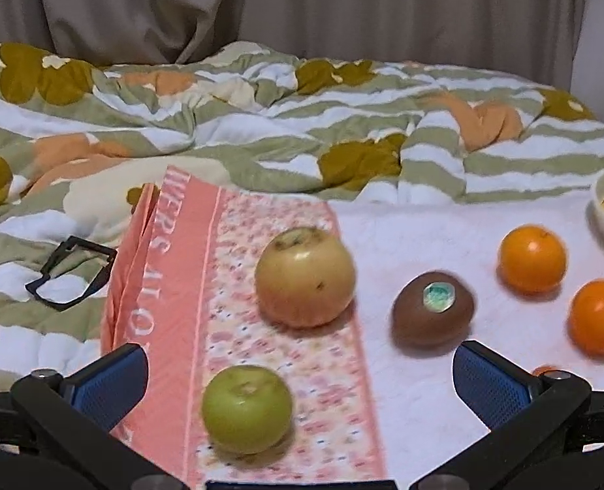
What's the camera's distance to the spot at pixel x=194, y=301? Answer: The spot at pixel x=194, y=301 sits about 0.374 metres away.
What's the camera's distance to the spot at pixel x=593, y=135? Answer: The spot at pixel x=593, y=135 sits about 1.013 metres away.
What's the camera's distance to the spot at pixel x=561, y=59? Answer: The spot at pixel x=561, y=59 sits about 1.387 metres away.
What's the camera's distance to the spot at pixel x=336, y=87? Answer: The spot at pixel x=336, y=87 sits about 1.194 metres away.
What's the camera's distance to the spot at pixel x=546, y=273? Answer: The spot at pixel x=546, y=273 sits about 0.356 metres away.
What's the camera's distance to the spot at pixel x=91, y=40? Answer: The spot at pixel x=91, y=40 sits about 1.260 metres away.
